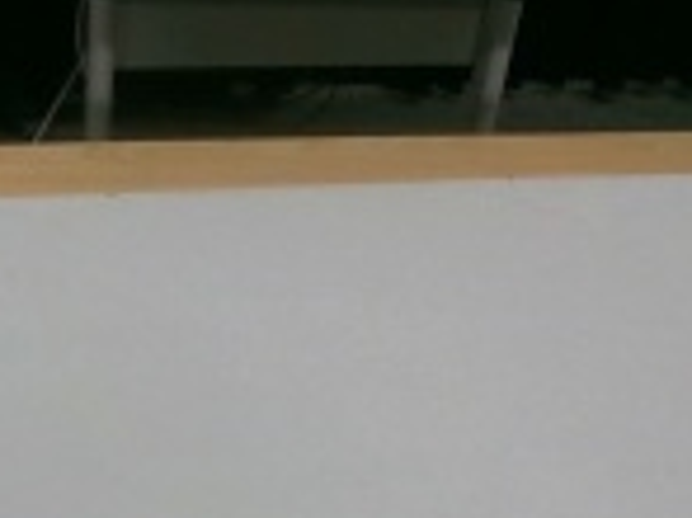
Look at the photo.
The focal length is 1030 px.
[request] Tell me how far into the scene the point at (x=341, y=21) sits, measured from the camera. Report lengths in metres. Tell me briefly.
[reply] About 1.82 m.
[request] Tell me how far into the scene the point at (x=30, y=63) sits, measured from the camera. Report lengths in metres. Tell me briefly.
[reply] About 2.05 m.
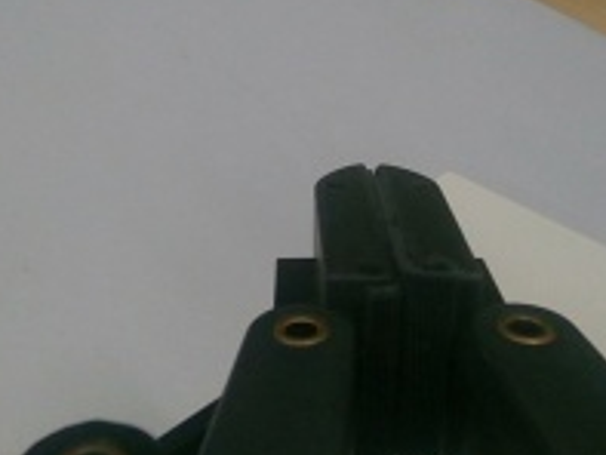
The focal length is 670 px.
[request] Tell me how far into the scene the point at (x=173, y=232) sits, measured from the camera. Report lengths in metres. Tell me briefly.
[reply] About 0.21 m.
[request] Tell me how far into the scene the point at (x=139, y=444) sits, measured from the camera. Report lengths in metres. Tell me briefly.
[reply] About 0.06 m.
